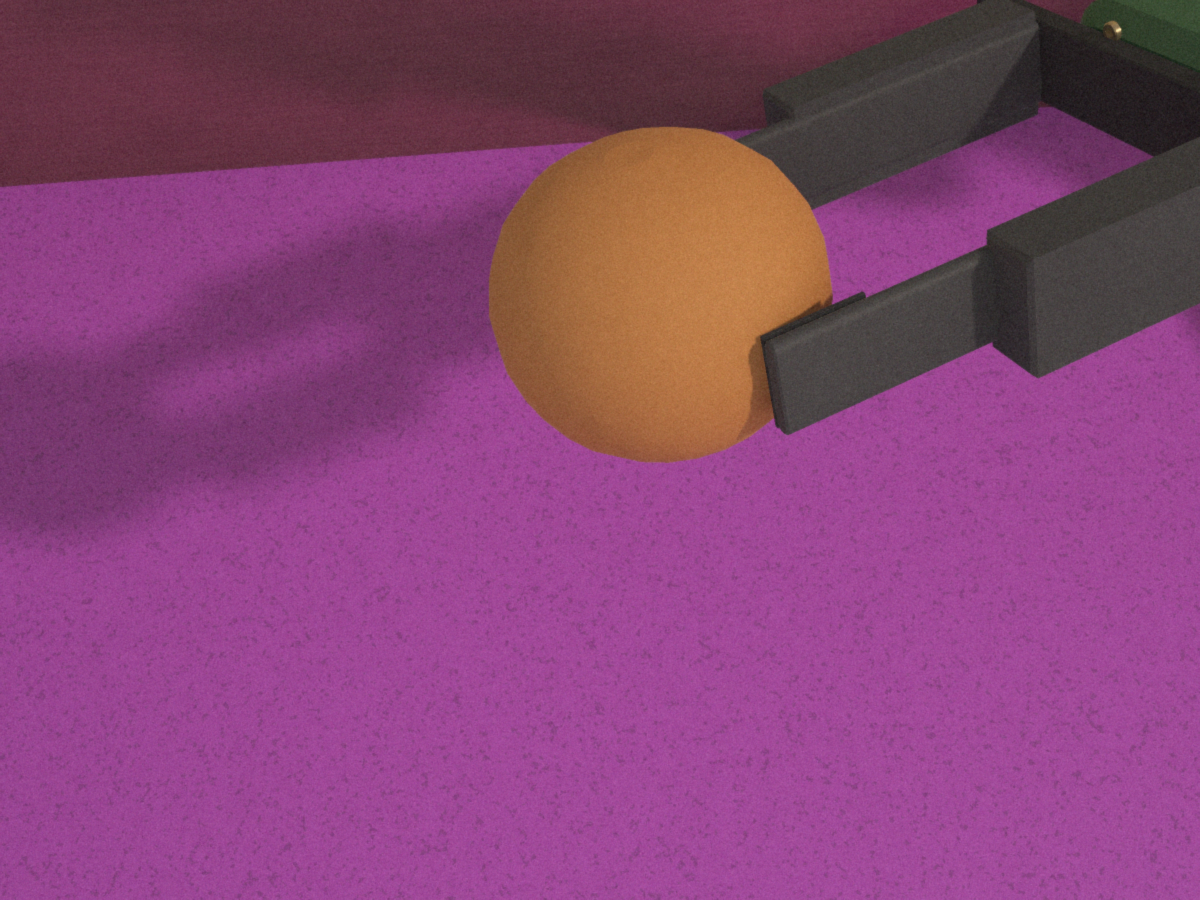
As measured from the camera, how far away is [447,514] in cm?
56.3

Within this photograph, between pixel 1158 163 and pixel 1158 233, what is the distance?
0.017 metres

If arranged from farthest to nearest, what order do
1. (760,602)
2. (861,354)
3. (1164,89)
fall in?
1. (760,602)
2. (1164,89)
3. (861,354)

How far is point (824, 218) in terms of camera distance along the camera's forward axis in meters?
0.631

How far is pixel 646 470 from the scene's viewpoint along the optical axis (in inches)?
22.51

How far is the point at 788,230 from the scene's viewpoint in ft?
0.934

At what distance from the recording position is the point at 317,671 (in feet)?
1.746

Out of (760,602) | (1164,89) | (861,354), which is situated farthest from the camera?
(760,602)

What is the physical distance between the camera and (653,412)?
0.284 m

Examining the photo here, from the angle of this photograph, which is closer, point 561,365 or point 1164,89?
point 561,365

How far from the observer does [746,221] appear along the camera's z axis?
0.915 ft

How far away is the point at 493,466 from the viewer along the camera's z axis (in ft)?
1.881

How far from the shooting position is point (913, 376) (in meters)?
0.293

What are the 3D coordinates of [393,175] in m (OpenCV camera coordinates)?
(-0.089, -0.119, 0.645)

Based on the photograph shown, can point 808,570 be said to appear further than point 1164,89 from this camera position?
Yes

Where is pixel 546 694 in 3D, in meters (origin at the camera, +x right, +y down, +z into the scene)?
(-0.019, 0.087, 0.527)

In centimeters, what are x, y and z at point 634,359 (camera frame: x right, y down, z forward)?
(0.6, -1.7, 27.7)

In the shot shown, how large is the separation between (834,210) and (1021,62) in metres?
0.271

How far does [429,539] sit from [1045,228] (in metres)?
0.322

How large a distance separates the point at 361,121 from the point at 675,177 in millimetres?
376

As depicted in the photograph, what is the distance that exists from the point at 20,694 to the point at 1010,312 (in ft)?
1.279

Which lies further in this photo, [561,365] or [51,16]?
[51,16]

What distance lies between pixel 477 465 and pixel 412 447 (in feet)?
0.088
